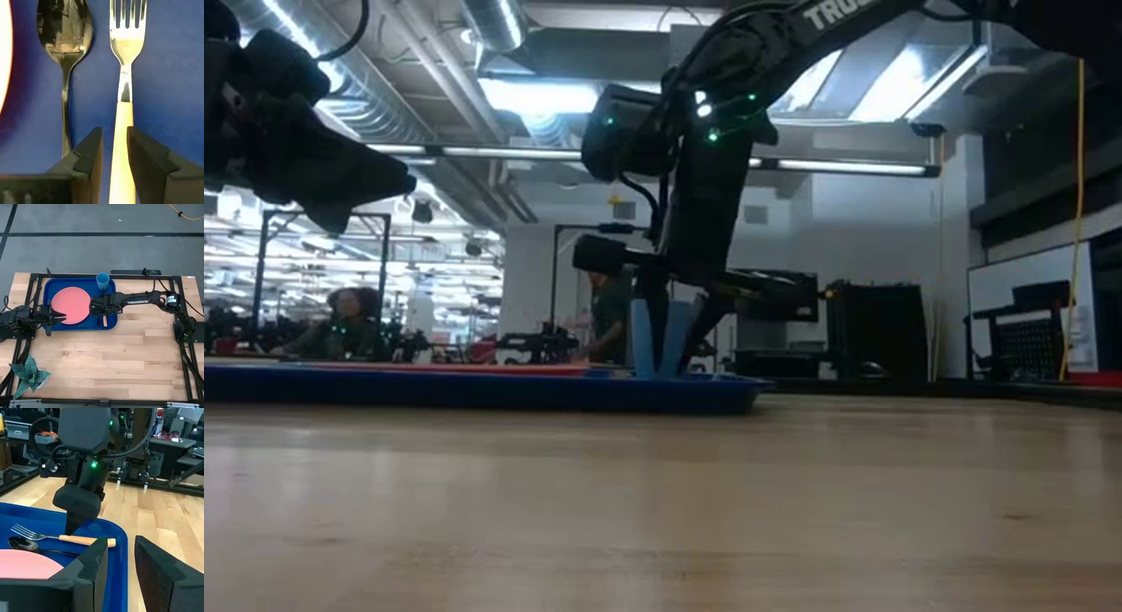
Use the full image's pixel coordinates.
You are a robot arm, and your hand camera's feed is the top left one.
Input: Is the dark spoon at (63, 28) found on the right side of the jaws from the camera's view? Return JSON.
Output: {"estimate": false}
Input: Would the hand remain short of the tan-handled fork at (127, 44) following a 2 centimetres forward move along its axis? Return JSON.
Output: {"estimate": true}
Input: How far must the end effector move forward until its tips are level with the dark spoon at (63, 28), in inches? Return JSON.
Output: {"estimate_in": 1.4}
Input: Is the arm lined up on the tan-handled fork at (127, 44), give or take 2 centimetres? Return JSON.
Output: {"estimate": false}
